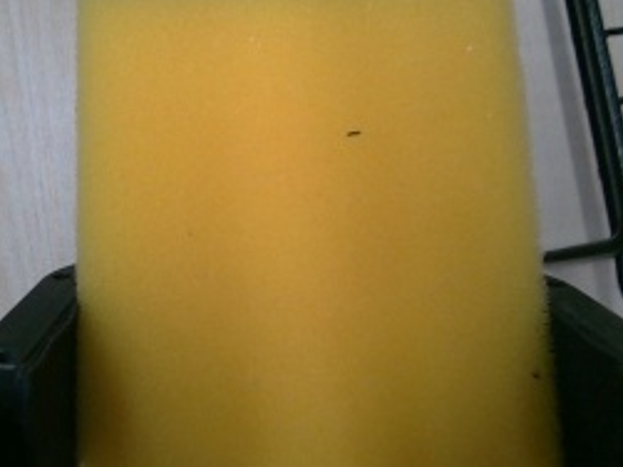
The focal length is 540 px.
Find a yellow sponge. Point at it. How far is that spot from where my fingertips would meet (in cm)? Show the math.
Where the fingertips would meet: at (287, 284), depth ~ 11.2 cm
Yellow sponge: at (316, 388), depth ~ 6.6 cm
Ahead = object depth - fingertip depth = 6.6 - 11.2 = -4.6 cm
Right of the fingertips ~ 0.0 cm
Down from the fingertips ~ 1.0 cm
Straight-line distance = sqrt(ahead**2 + right**2 + down**2) = sqrt((-4.6)**2 + 0.0**2 + 1.0**2) = 4.7 cm
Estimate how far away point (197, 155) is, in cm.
6.9
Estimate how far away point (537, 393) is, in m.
0.067
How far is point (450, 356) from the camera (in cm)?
6.7
